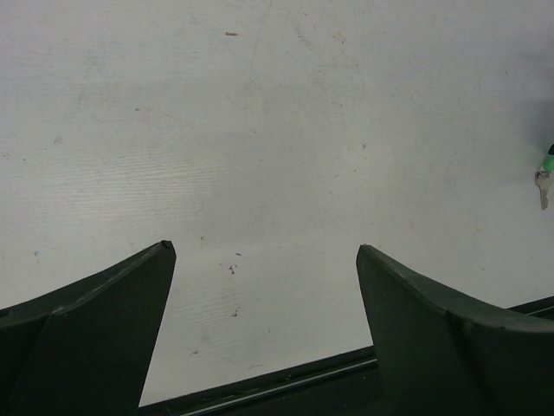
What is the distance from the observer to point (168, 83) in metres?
0.319

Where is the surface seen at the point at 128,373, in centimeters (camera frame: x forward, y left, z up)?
(10.5, 4.6, -5.1)

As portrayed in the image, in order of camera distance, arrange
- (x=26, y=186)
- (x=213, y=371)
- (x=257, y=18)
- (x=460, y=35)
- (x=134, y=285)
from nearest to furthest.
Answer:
1. (x=134, y=285)
2. (x=26, y=186)
3. (x=213, y=371)
4. (x=257, y=18)
5. (x=460, y=35)

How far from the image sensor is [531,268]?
1.477 ft

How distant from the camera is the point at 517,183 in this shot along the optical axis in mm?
450

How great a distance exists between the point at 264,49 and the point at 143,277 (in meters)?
0.303

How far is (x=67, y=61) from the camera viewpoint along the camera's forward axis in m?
0.294

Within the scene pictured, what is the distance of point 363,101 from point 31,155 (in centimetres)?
32.9

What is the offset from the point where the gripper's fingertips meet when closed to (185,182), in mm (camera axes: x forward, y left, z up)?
(170, 79, 45)

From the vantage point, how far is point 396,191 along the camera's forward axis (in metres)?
0.390

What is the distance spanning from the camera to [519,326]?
63 mm

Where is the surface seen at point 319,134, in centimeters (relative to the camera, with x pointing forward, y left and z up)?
(36.5, -4.8, 8.2)

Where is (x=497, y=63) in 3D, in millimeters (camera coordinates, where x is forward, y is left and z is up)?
(451, -298, 199)

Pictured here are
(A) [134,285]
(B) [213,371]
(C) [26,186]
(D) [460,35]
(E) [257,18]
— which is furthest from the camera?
(D) [460,35]

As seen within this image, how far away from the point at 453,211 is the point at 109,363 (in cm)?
41.8

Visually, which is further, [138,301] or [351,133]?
[351,133]

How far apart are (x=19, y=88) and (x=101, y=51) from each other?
74mm

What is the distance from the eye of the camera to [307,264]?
35.2 centimetres

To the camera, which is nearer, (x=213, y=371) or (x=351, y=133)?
(x=213, y=371)

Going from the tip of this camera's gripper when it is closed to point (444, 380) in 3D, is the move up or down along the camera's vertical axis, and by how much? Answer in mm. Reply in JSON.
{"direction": "down", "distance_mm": 19}

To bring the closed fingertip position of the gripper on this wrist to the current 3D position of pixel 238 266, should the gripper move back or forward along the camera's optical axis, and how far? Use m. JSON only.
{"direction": "forward", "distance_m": 0.181}

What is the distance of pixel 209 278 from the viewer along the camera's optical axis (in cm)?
32.2

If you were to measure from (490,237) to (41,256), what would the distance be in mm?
494

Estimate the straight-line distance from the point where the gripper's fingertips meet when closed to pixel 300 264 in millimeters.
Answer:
206

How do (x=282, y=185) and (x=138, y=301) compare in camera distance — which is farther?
(x=282, y=185)

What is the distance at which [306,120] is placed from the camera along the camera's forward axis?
0.361m

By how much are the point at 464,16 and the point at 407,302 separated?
0.491 meters
